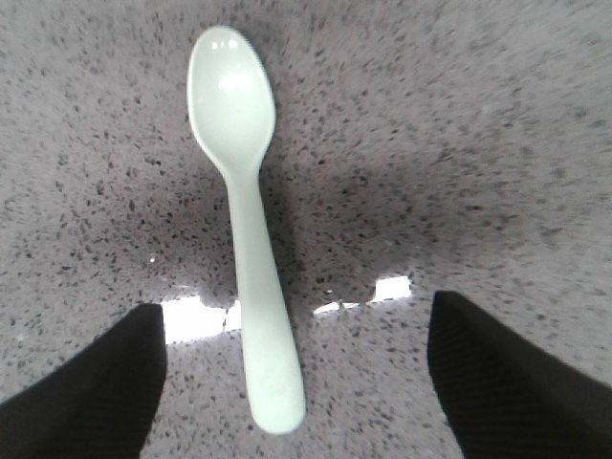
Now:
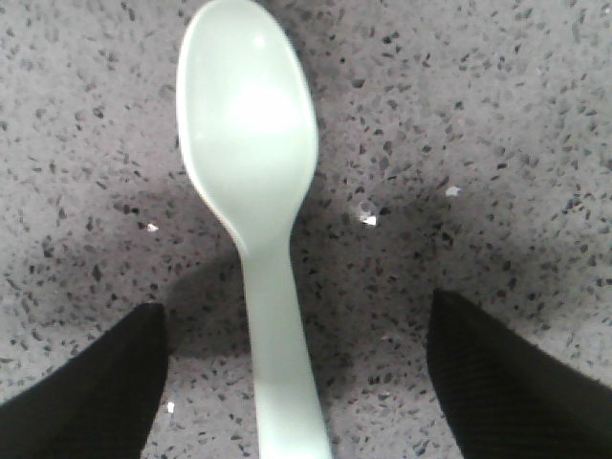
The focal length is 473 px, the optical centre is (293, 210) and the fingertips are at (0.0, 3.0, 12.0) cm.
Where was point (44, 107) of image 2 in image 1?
[103, 97]
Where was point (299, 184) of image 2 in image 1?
[263, 137]
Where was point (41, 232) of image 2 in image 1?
[96, 178]
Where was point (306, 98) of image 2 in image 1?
[266, 85]
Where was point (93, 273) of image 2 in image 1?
[129, 205]
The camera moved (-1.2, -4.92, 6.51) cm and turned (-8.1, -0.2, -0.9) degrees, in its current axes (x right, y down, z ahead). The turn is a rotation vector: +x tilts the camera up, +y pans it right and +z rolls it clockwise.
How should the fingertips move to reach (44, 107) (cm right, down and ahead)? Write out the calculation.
In image 1: (103, 97)
Lens distortion: small
With the camera's turn undone = (103, 97) rotated by (8.1, 0.2, 0.9) degrees = (99, 20)
Shift in y = 20 - 107 = -87 px
Pixels from centre = 20 - 210 = -190 px
Depth = (focal length * move down - pixels from centre * move ahead) / shift = (473 * (-4.92) - (-190) * 6.51) / (-87) = (-2327.16 - (-1236.9)) / (-87) = -1090.26 / (-87) = 12.5 cm
Right of the camera = (x - centre x) * depth / focal length = (44 - 293) * 12.5 / 473 = -6.6 cm
Down from the camera = (y - centre y) * depth / focal length = (107 - 210) * 12.5 / 473 = -2.7 cm
From the fingertips = (right, down, depth) - fingertips = (-6.6, -2.7, 12.5) - (0.0, 3.0, 12.0) = (-6.6, -5.7, 0.5) cm
Would closing now pinch that exact spot? no
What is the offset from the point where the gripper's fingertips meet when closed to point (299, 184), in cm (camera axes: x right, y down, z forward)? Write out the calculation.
In image 1: (263, 137)
Lens distortion: small
With the camera's turn undone = (263, 137) rotated by (8.1, 0.2, 0.9) degrees = (265, 66)
Shift in y = 66 - 184 = -118 px
Pixels from centre = 66 - 210 = -144 px
Depth = (focal length * move down - pixels from centre * move ahead) / shift = (473 * (-4.92) - (-144) * 6.51) / (-118) = (-2327.16 - (-937.44)) / (-118) = -1389.72 / (-118) = 11.8 cm
Right of the camera = (x - centre x) * depth / focal length = (299 - 293) * 11.8 / 473 = 0.1 cm
Down from the camera = (y - centre y) * depth / focal length = (184 - 210) * 11.8 / 473 = -0.6 cm
From the fingertips = (right, down, depth) - fingertips = (0.1, -0.6, 11.8) - (0.0, 3.0, 12.0) = (0.1, -3.6, -0.2) cm
Would closing now pinch that exact spot? no
